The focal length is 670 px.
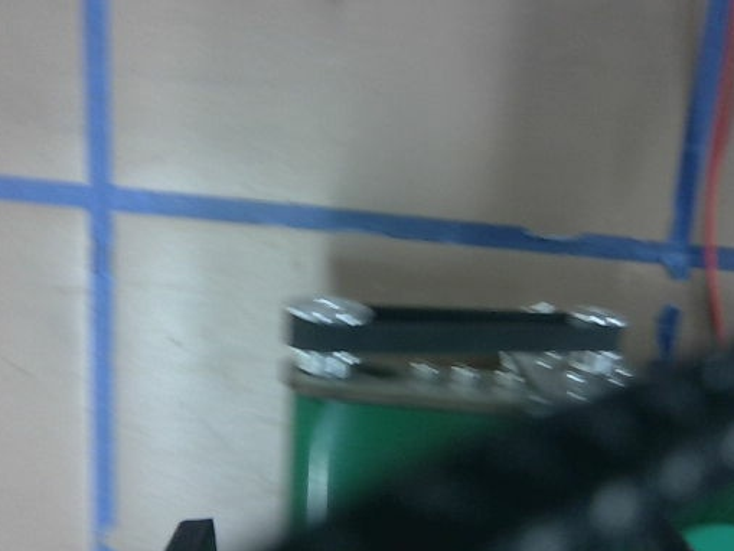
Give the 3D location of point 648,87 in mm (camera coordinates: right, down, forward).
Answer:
(111, -74, 267)

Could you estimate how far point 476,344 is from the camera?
230mm

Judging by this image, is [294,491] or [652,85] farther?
[652,85]

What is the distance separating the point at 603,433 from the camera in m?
0.162

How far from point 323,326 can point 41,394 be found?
0.156 metres

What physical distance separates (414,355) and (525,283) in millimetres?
81

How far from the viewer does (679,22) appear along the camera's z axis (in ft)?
0.859

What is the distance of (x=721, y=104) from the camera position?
26.8 centimetres

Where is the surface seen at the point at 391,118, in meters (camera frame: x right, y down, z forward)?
(0.010, -0.063, 0.269)

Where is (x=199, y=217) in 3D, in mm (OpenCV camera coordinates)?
(-69, -24, 277)

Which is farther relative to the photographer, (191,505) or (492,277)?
(191,505)

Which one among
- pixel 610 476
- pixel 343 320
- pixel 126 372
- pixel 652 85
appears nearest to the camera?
pixel 610 476

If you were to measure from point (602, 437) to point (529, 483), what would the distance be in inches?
0.93

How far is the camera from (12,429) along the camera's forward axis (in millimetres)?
296

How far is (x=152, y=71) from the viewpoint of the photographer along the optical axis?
26.6 cm

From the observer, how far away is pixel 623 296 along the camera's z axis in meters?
0.283

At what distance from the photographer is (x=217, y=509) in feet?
0.994

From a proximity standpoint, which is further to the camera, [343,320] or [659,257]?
[659,257]

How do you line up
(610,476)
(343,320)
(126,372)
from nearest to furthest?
(610,476), (343,320), (126,372)

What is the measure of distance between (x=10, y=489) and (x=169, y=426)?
0.081 metres

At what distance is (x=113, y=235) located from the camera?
0.916 feet

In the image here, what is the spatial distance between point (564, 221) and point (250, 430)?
16.3 cm

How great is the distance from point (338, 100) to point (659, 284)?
0.506 ft
